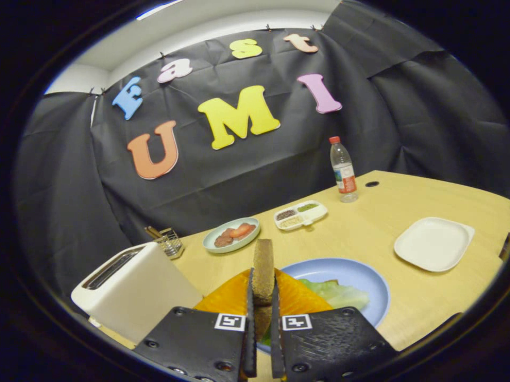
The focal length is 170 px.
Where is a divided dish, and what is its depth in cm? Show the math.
Location: (300, 214)
Edges: (275, 224), (325, 206)
Apparent size = √((325 − 275)² + (224 − 206)²) = 53 px
True size ≈ 17.0 cm
Distance = focal length × true size / apparent size = 170 × 17.0 / 53 = 54.5 cm
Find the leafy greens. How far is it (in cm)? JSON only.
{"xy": [341, 294], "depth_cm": 16.5}
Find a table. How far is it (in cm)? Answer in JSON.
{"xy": [381, 223], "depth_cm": 34.4}
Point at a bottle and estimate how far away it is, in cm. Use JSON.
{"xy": [343, 170], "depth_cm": 49.0}
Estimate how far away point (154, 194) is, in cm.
76.2
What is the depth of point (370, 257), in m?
0.249
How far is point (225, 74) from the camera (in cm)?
69.4
